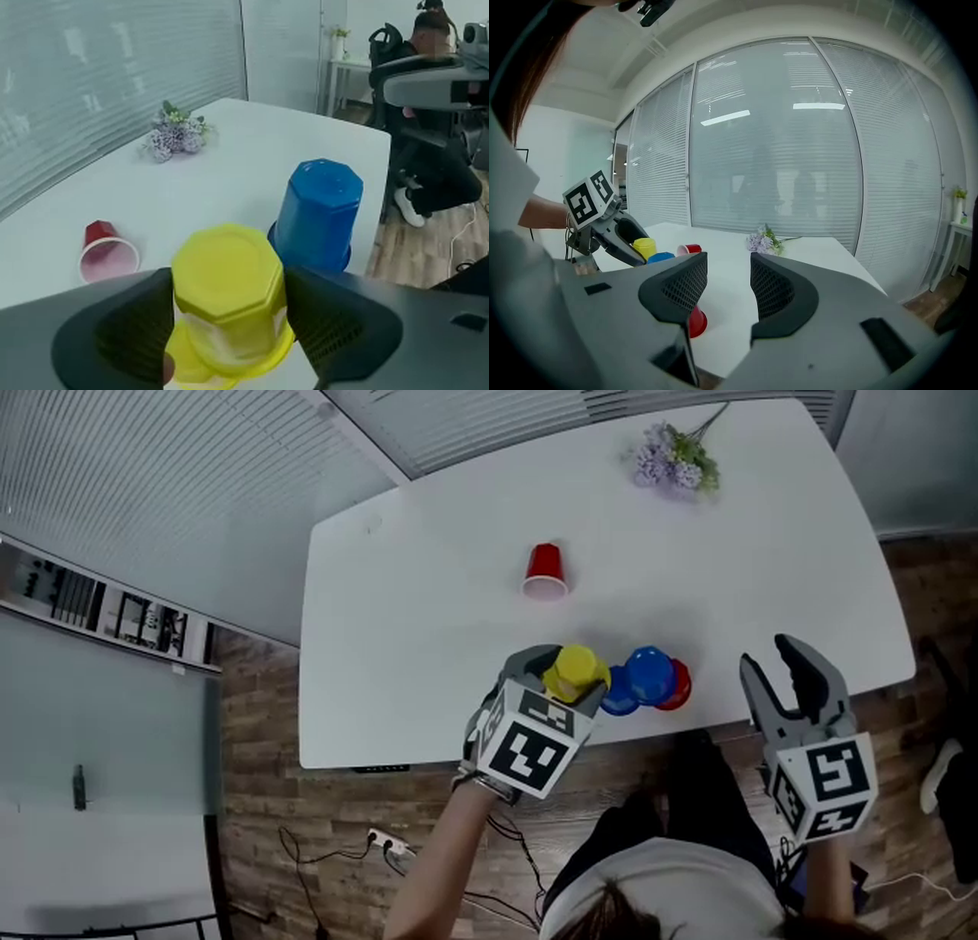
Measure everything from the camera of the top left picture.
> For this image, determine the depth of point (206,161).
roughly 40.1 cm
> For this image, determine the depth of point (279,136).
roughly 46.6 cm
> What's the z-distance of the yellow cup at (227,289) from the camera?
roughly 7.0 cm
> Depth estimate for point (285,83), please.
roughly 115.4 cm
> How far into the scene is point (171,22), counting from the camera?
roughly 44.8 cm
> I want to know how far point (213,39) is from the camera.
roughly 60.2 cm
